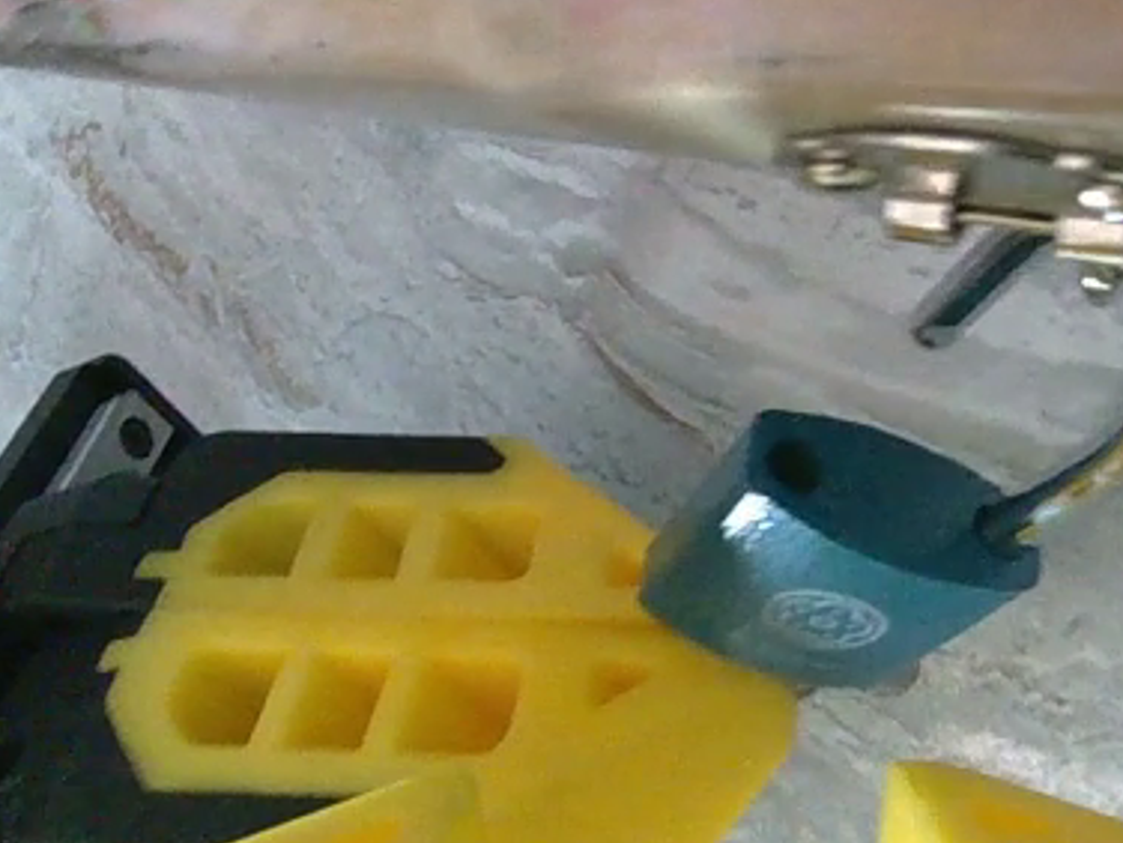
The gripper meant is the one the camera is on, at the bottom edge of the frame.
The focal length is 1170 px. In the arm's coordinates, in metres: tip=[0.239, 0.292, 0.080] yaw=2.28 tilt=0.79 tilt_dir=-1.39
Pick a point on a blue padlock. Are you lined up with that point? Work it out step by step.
Blue padlock: at (834, 548)
Spot straight below the gripper: (1029, 640)
Offset right in the picture ≈ 0.013 m, ignoring height (the point only appears left of the landing spot because of the viewpoint)
Offset up in the picture ≈ 0.024 m
Picture right, in the arm's axes = (cos(yaw), sin(yaw)) = (cos(2.28), sin(2.28)) = (-0.651, 0.759)
Picture up, in the arm's axes = (-sin(yaw), cos(yaw)) = (-0.759, -0.651)
Move = offset right · picture right + offset up · picture up = 0.013 · (-0.651, 0.759) + 0.024 · (-0.759, -0.651) = (-0.027, -0.006) m
Target = tip + move = (0.239, 0.292) + (-0.027, -0.006) = (0.212, 0.286) m
Length of the move = √((-0.027)² + (-0.006)²) = 0.028 m
Lined up (within 0.02 m)? 0.028 ≥ 0.02, so no
